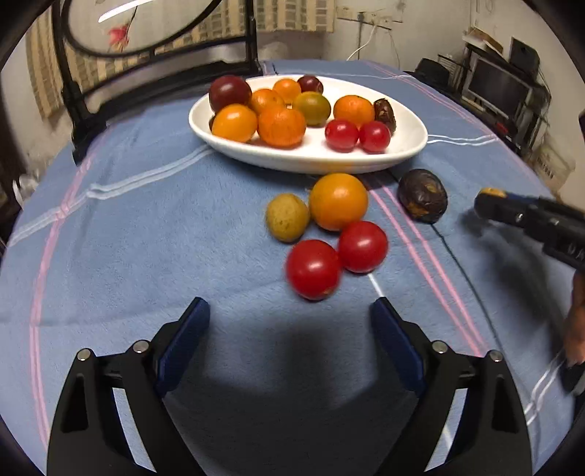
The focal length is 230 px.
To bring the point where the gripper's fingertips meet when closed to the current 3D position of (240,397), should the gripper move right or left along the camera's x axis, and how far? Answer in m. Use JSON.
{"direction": "left", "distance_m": 0.023}

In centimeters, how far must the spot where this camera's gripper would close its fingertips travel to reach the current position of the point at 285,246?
3.2

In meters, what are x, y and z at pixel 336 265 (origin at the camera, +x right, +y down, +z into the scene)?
(0.023, 0.012, 0.107)

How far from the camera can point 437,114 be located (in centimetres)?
29.2

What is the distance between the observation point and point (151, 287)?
11.9 centimetres

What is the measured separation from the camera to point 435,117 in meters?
0.283

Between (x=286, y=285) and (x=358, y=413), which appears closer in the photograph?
(x=358, y=413)

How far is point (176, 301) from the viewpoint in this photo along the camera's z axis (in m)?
0.115

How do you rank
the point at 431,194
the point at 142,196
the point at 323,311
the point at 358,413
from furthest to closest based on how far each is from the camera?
the point at 142,196
the point at 431,194
the point at 323,311
the point at 358,413

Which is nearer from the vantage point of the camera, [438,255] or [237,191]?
[438,255]

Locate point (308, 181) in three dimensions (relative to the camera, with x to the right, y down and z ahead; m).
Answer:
(0.015, -0.047, 0.171)

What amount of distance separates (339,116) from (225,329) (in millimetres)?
218

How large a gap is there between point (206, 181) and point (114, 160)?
166mm

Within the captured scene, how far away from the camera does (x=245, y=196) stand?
6.33 inches

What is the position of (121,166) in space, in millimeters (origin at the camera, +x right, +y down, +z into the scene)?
(-195, -87, 198)

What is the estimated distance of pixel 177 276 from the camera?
0.125 meters

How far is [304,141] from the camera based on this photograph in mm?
197

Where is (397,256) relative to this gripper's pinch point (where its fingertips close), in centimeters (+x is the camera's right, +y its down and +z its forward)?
(7.1, -2.4, 0.3)

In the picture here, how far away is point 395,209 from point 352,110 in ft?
0.381

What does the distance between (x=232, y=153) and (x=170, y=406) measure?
0.165 m

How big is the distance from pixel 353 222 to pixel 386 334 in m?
0.065

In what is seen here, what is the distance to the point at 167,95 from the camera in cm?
28.9

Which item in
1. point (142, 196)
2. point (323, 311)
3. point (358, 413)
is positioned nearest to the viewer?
point (358, 413)

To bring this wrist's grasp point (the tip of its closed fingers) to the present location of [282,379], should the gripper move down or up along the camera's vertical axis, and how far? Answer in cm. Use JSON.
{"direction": "down", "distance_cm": 3.2}

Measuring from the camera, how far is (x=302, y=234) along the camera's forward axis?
143 millimetres

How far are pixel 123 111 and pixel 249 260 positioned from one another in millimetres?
388

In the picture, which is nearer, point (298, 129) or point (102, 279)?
point (102, 279)
